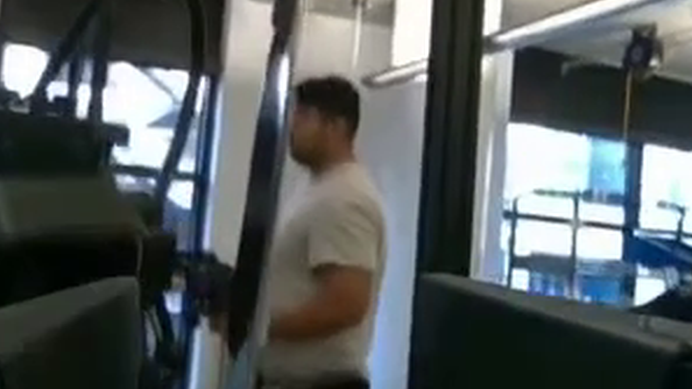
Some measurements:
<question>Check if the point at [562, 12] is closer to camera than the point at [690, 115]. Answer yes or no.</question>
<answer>yes</answer>
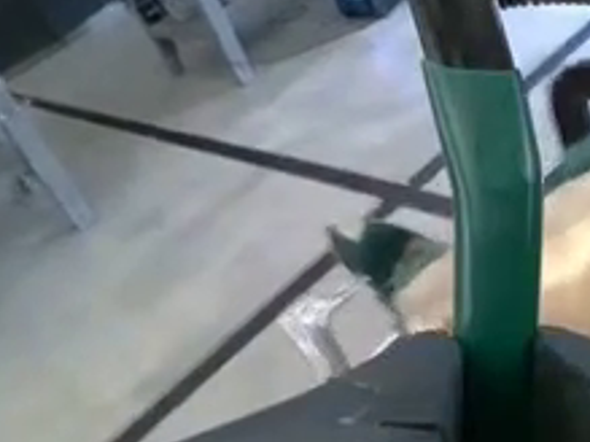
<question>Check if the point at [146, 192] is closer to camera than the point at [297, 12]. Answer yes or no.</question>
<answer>yes</answer>
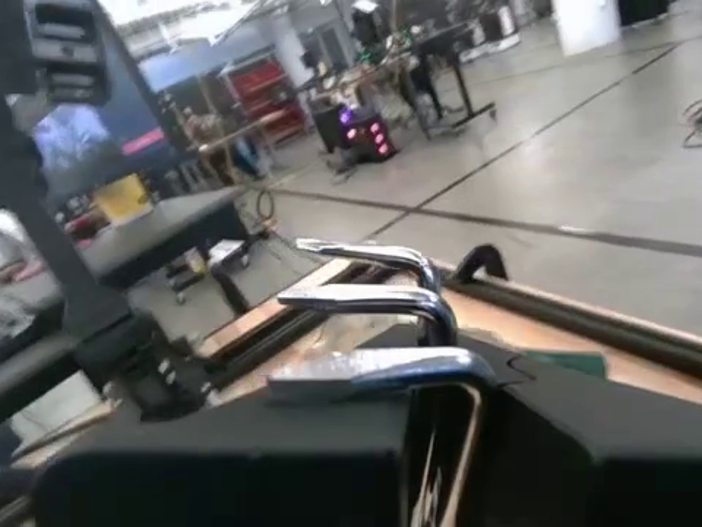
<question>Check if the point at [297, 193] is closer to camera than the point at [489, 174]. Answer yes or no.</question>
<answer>no</answer>
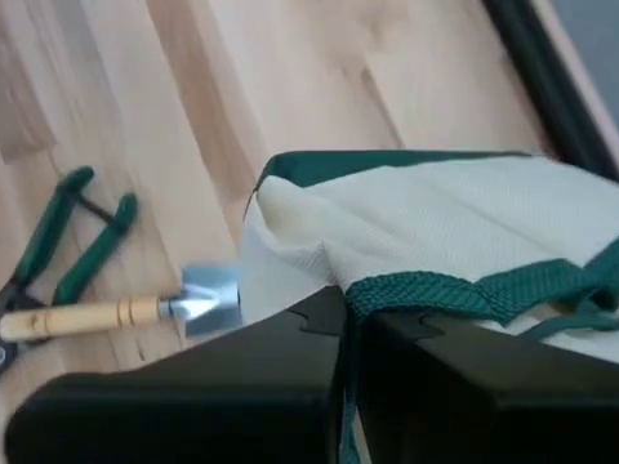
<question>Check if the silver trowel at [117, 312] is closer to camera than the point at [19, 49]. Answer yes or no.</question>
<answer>yes</answer>
